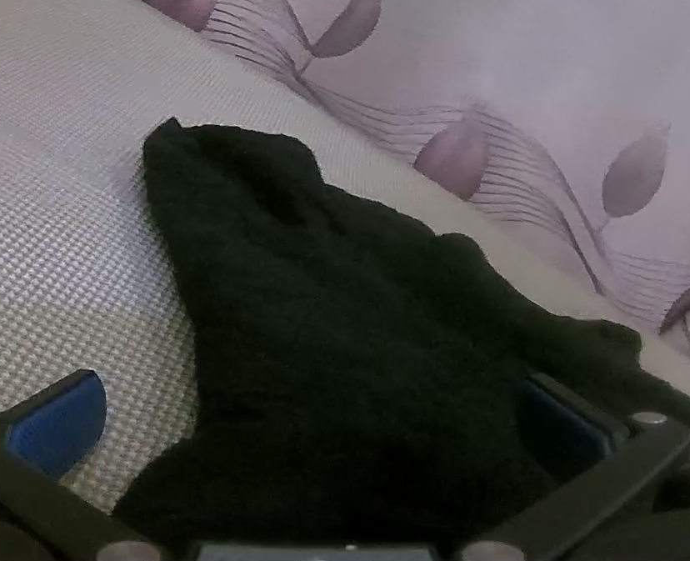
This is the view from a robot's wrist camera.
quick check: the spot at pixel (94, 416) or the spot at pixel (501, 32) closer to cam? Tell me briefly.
It looks like the spot at pixel (94, 416) is nearer.

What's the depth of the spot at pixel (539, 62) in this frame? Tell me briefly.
Roughly 453 millimetres from the viewpoint.

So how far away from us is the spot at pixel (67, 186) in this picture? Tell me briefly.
About 220 millimetres.

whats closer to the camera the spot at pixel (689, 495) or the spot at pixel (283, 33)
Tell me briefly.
The nearer one is the spot at pixel (689, 495).

